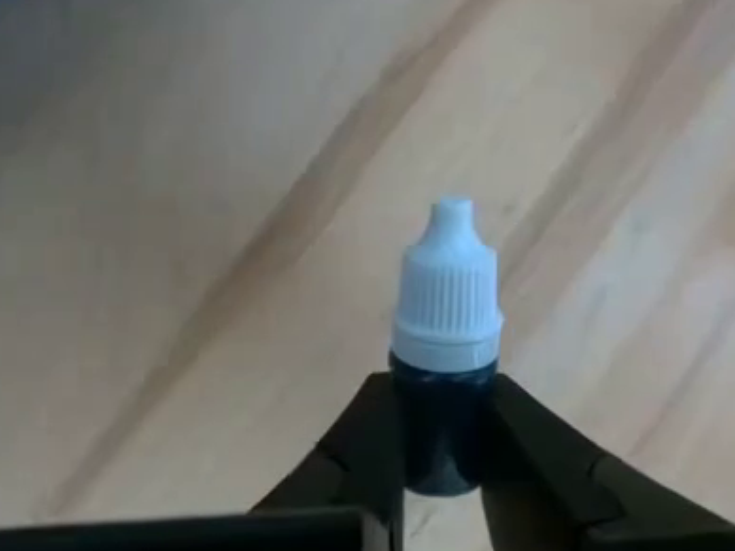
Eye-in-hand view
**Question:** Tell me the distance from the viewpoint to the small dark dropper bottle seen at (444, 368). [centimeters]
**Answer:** 9.0 centimeters.

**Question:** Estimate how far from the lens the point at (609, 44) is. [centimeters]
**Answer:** 14.7 centimeters.

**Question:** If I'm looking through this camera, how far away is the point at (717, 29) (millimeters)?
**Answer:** 157 millimeters.

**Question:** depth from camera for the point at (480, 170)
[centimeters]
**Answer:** 13.9 centimeters.

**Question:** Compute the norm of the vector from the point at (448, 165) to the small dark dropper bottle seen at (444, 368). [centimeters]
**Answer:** 6.1 centimeters.

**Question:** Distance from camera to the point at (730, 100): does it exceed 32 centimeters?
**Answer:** No.

